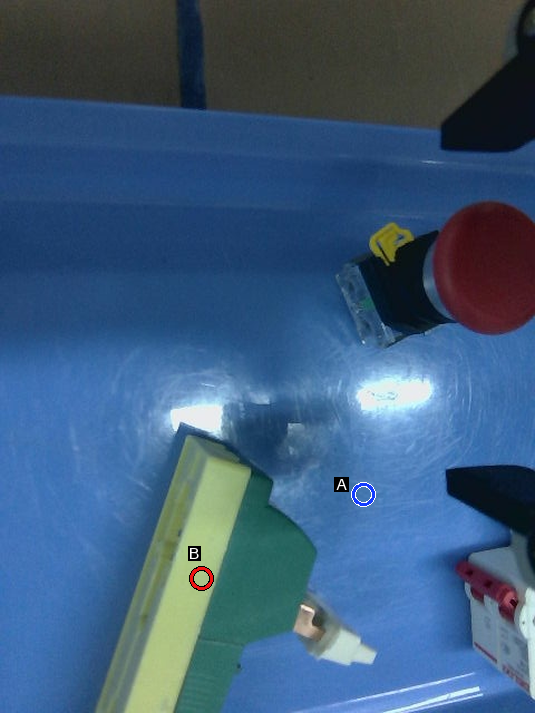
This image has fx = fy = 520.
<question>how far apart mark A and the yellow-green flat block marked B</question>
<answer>About 83 mm apart.</answer>
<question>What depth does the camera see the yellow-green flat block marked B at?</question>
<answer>Estimated at 139 mm.</answer>
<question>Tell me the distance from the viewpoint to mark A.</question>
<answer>201 mm from the camera.</answer>
